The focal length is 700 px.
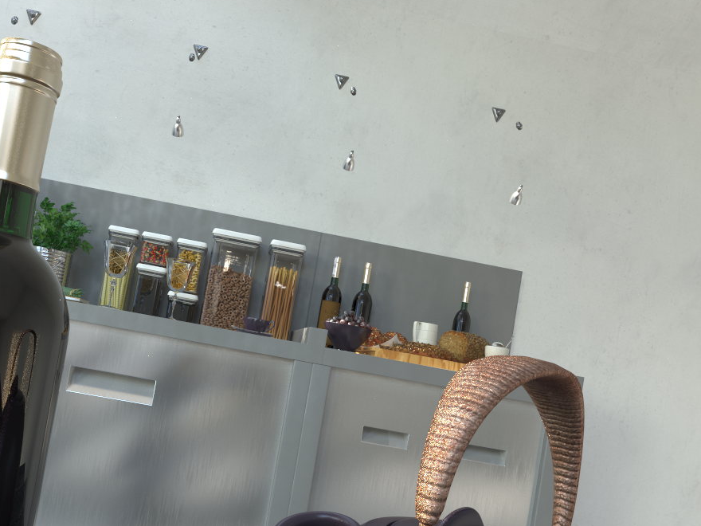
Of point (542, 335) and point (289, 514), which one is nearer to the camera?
point (289, 514)

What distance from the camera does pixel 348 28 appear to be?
270 centimetres

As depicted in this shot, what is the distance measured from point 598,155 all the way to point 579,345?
728 mm

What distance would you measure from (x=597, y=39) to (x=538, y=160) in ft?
1.67

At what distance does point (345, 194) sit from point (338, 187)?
1.4 inches

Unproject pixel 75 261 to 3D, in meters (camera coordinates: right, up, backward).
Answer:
(-0.98, 0.01, -2.41)

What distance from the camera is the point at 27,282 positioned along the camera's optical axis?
1.09 ft

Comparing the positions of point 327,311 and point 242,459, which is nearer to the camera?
point 242,459

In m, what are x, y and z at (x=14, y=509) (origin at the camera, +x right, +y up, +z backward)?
(-0.17, -0.12, -0.32)

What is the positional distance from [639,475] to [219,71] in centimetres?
216

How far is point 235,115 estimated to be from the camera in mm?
2585

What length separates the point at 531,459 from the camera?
206cm

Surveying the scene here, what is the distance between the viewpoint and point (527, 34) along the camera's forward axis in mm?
2815

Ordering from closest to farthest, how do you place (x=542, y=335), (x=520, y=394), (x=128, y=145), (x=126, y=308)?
(x=520, y=394) → (x=126, y=308) → (x=128, y=145) → (x=542, y=335)

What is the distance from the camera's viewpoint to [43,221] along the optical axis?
84.6 inches

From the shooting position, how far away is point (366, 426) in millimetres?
2041

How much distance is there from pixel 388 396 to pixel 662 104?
171cm

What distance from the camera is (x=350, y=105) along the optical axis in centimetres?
267

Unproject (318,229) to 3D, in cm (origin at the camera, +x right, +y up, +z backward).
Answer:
(-12, 12, -259)

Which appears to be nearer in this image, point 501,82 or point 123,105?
point 123,105

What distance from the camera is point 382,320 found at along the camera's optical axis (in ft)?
8.46

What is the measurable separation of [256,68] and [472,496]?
5.46 feet

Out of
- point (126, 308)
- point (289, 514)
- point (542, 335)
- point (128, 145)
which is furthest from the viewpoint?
point (542, 335)
